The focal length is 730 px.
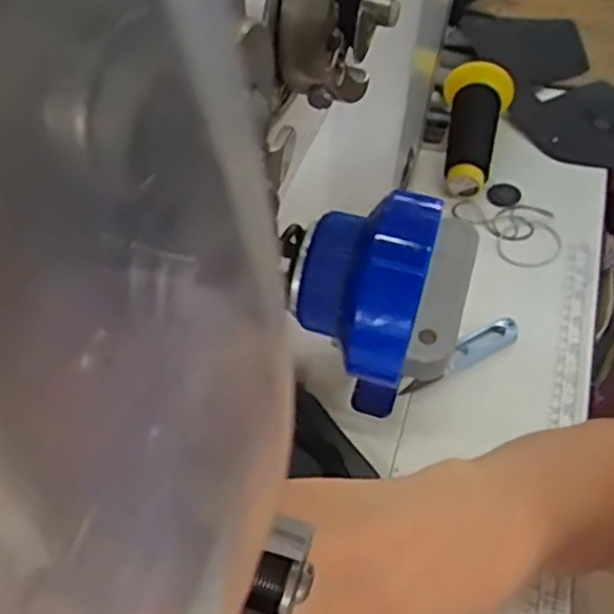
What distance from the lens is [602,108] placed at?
67.4cm

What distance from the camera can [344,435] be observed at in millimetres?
451

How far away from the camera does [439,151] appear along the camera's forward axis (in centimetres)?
64.4

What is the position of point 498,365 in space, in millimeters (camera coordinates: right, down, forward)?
(133, 41, 501)

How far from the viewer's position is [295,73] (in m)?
0.139

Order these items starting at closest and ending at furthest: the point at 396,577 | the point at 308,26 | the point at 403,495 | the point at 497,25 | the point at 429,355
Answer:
the point at 308,26 → the point at 396,577 → the point at 403,495 → the point at 429,355 → the point at 497,25

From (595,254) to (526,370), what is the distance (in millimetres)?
128

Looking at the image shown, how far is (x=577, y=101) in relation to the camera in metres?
0.670

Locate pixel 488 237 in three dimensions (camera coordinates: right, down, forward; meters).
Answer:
(0.144, -0.055, 0.572)

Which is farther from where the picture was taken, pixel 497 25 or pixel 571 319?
pixel 497 25

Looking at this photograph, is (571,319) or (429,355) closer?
(429,355)

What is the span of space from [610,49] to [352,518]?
2.312 feet

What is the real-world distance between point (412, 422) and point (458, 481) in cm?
23.9

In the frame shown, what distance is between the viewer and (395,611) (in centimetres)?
19.4

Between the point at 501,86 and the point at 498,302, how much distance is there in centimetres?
21.1

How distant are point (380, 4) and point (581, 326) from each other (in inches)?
16.84

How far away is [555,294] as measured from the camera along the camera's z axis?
21.19 inches

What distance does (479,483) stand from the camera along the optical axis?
0.251 metres

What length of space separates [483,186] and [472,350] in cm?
16.2

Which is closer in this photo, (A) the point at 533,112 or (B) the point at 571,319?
(B) the point at 571,319

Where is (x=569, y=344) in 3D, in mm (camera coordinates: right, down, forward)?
(186, 27, 509)

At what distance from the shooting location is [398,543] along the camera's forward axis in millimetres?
209

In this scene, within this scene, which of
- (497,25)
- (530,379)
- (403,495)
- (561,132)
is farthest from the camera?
(497,25)
